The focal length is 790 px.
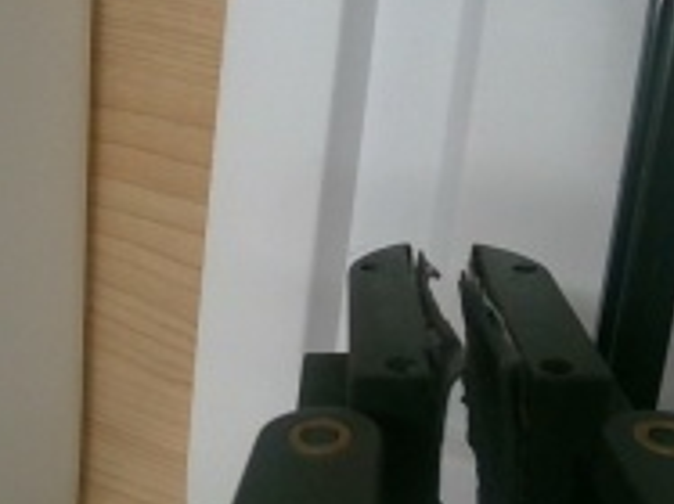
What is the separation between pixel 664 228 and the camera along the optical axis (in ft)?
0.316

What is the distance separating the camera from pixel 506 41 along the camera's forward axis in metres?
0.143

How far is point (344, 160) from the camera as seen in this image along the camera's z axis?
0.550 feet

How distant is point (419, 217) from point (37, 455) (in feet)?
0.510

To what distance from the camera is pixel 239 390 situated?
0.603 feet

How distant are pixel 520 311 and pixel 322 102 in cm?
9.0

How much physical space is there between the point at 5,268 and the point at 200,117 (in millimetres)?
70

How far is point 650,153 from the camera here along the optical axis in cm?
9.6

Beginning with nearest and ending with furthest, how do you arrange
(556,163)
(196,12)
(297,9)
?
(556,163) → (297,9) → (196,12)

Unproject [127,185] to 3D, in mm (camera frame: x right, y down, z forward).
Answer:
(-63, -20, 243)

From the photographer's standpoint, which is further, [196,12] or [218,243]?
[196,12]

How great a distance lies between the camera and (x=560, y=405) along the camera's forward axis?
0.074 metres

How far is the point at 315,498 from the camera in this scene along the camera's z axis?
6.3 cm

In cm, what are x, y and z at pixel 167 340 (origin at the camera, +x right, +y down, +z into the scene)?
(-5.1, 2.7, 23.9)

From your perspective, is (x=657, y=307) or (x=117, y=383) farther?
(x=117, y=383)

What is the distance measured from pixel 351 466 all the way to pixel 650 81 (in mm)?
64

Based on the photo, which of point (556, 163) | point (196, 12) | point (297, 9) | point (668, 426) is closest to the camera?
point (668, 426)

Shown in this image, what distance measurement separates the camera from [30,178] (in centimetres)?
22.9

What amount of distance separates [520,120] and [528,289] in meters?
0.058

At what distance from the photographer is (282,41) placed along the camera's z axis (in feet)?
0.561

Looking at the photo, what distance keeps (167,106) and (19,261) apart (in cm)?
6.2

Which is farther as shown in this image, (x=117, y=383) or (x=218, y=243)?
(x=117, y=383)

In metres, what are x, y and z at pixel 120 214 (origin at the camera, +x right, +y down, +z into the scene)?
(-0.067, -0.012, 0.246)
